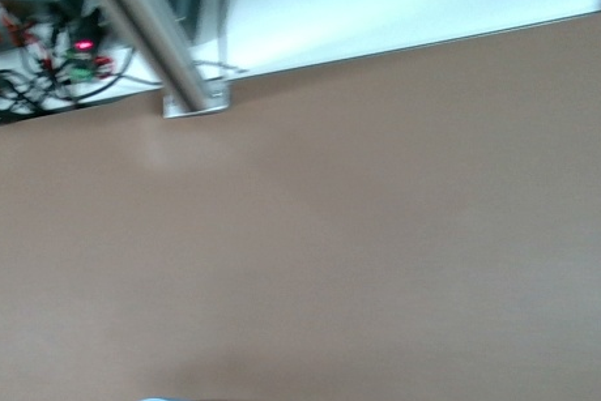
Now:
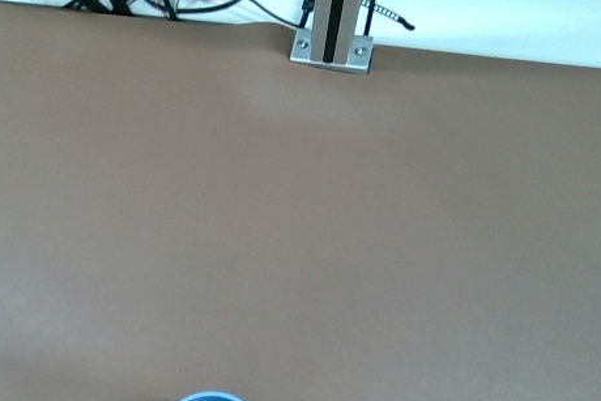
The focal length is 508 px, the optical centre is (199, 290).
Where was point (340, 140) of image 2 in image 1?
[218, 172]
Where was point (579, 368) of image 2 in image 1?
[426, 305]
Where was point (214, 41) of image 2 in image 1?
[110, 117]
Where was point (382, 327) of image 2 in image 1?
[277, 311]
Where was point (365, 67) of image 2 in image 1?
[224, 106]
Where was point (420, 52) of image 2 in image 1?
[264, 77]
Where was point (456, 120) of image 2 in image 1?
[302, 129]
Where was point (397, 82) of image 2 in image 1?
[252, 110]
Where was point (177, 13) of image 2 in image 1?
[78, 100]
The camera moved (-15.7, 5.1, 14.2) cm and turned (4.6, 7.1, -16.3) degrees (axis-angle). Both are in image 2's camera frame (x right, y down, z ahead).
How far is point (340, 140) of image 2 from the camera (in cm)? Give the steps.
Match in image 1: (218, 172)
Lens distortion: small
Without the rotation = (218, 172) rotated by (-4.6, -7.1, 16.3) degrees = (182, 215)
Parallax in x = 182 − 340 = -158 px
Pixels from centre = 182 − 199 = -17 px
Depth = (focal length × move right − pixels from centre × move ahead) / parallax = (508 × (-15.7) − (-17) × 14.2) / (-158) = (-7975.6 − (-241.4)) / (-158) = -7734.2 / (-158) = 49.0 cm
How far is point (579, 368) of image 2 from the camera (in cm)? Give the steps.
Match in image 1: (426, 305)
Lens distortion: small
Without the rotation = (426, 305) rotated by (-4.6, -7.1, 16.3) degrees = (338, 396)
Parallax in x = 338 − 579 = -241 px
Pixels from centre = 338 − 199 = 139 px
Depth = (focal length × move right − pixels from centre × move ahead) / parallax = (508 × (-15.7) − 139 × 14.2) / (-241) = (-7975.6 − 1973.8) / (-241) = -9949.4 / (-241) = 41.3 cm
